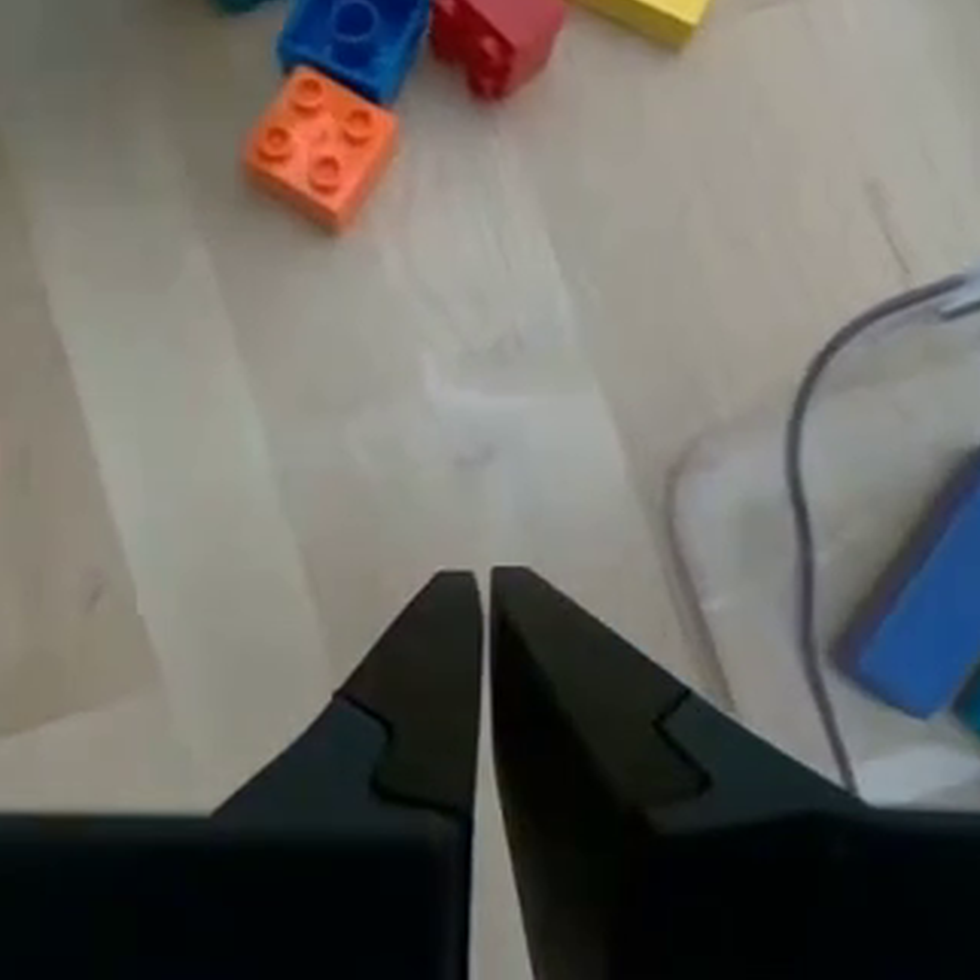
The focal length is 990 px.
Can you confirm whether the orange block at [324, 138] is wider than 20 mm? Yes.
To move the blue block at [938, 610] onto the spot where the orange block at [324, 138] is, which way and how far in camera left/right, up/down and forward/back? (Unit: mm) Left 160 mm, up 126 mm, forward 12 mm.
